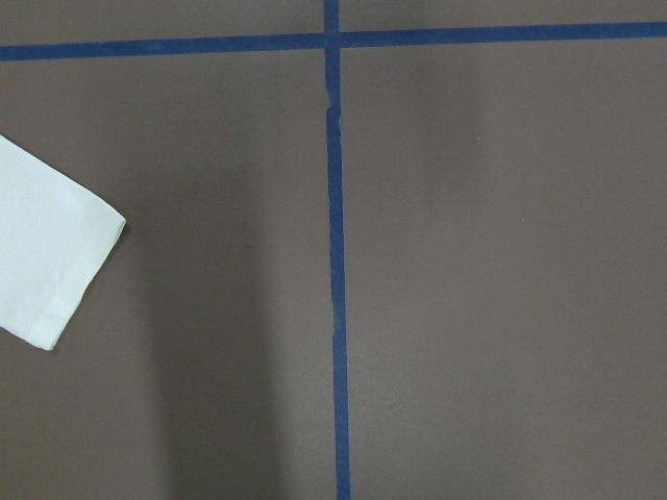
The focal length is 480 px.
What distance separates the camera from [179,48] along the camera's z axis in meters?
0.328

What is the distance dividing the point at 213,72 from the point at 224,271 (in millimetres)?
138

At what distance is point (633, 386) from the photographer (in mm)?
348

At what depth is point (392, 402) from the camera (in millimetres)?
351

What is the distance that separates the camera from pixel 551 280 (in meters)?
0.342

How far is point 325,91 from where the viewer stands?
33.0 centimetres

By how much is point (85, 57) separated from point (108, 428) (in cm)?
26.5

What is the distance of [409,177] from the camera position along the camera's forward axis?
1.100 feet

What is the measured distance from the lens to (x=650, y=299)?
0.342m

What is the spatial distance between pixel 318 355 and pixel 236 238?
4.07 inches

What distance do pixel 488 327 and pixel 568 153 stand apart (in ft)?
0.437

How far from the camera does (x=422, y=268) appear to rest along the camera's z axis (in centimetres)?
34.2

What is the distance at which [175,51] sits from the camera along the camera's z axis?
12.93 inches

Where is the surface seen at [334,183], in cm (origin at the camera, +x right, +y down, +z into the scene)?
(-0.1, -4.5, 33.6)

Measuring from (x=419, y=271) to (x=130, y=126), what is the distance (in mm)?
225

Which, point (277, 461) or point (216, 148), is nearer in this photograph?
point (216, 148)

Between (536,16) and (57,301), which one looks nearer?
(536,16)

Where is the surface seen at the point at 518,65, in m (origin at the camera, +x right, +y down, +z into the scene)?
(0.125, -0.124, 0.326)

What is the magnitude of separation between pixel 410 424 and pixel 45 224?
29.9cm

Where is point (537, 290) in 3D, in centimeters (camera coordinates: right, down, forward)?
(14.4, 3.0, 34.2)
